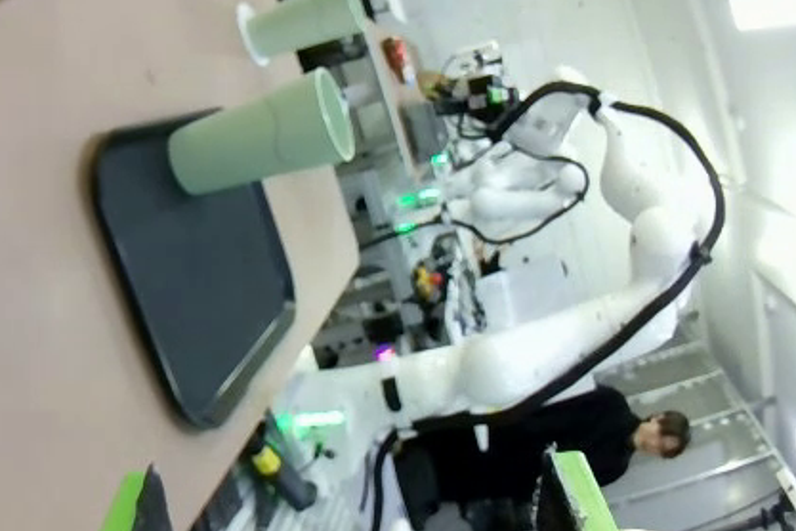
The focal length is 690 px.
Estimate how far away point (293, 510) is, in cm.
102.1
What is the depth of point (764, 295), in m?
3.843
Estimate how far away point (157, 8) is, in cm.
69.8
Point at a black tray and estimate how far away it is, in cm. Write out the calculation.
Pixel: (203, 270)
Edge pixels: (148, 125), (249, 382)
Apparent span = sqrt((249 - 148)^2 + (382 - 125)^2) = 276 px
Real span: about 26.2 cm
Depth = focal length * real span / apparent span = 690 * 26.2 / 276 = 65.5 cm
